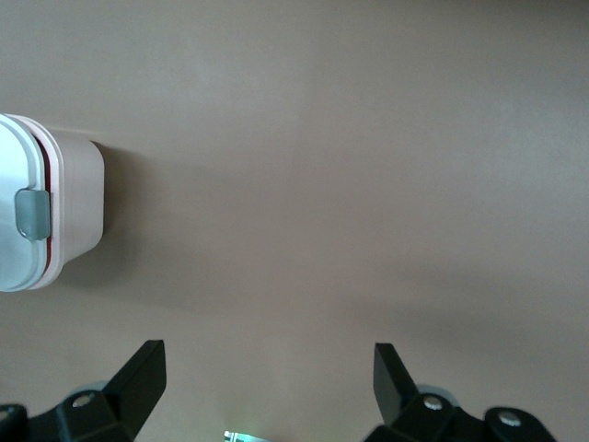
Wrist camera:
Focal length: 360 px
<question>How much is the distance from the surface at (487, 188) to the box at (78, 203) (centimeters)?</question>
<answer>approx. 61.1 cm</answer>
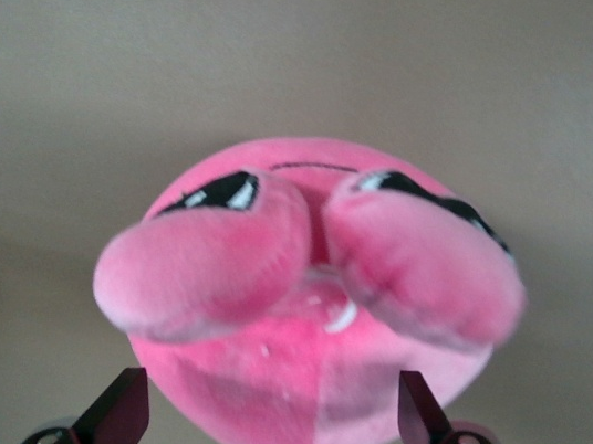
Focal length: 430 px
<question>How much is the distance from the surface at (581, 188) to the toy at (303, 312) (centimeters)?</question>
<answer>approx. 21.0 cm</answer>
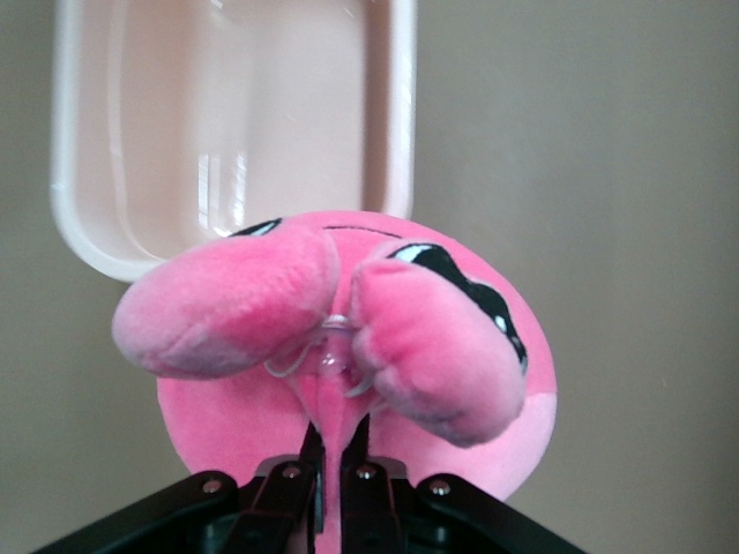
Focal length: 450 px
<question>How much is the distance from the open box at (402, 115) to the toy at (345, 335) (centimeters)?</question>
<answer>approx. 18.9 cm</answer>
